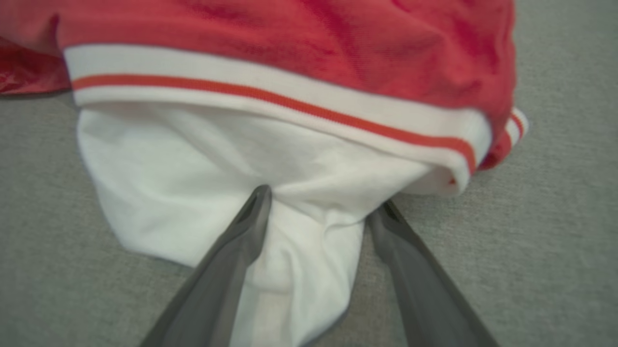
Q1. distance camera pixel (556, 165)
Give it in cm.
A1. Roughly 10.0 centimeters.

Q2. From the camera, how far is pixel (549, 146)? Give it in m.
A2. I'd say 0.104 meters.

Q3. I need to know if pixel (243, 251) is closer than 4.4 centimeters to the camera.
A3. no

